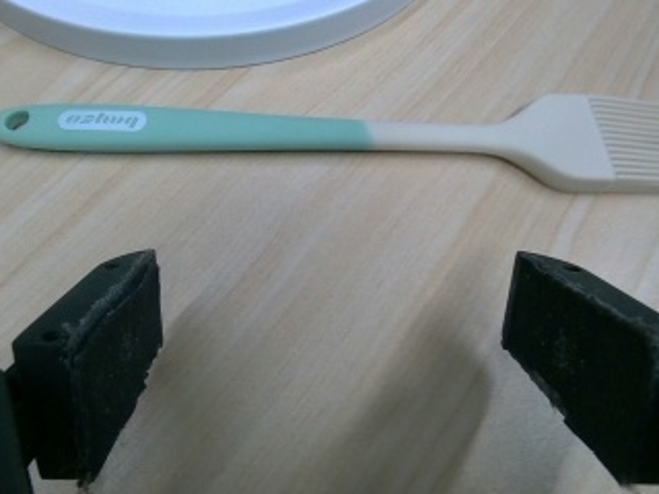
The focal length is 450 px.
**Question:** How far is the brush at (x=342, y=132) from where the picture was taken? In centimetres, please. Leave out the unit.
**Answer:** 12.8

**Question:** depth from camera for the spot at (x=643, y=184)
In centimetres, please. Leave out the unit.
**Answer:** 13.3

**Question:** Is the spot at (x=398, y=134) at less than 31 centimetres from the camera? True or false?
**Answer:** true

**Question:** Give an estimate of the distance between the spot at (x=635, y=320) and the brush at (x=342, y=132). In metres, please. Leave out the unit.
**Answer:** 0.084

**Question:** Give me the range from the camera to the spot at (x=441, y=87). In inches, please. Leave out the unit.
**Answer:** 5.8

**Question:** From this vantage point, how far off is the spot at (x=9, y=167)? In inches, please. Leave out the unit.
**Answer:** 4.7

